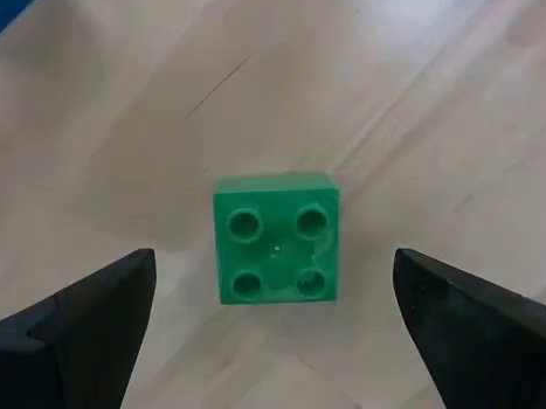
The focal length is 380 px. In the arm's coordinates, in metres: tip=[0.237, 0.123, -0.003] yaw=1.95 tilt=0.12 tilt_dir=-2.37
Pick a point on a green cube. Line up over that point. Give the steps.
Green cube: pixel (276, 209)
Going straight down, the gripper lands at: (278, 268)
Error right in the image ≈ -0.001 m
Error up in the image ≈ 0.021 m
Image right, in the arm's axes = (cos(yaw), sin(yaw)) = (cos(1.95), sin(1.95)) = (-0.370, 0.929)
Image up, in the arm's axes = (-sin(yaw), cos(yaw)) = (-0.929, -0.370)
Move = error right × image right + error up × image up = -0.001 × (-0.370, 0.929) + 0.021 × (-0.929, -0.370) = (-0.019, -0.009) m
Goal = tip + move = (0.237, 0.123) + (-0.019, -0.009) = (0.218, 0.114) m
Length of the move = √((-0.019)² + (-0.009)²) = 0.021 m
Lined up to begin with (within 0.02 m)? 0.021 ≥ 0.02, so no
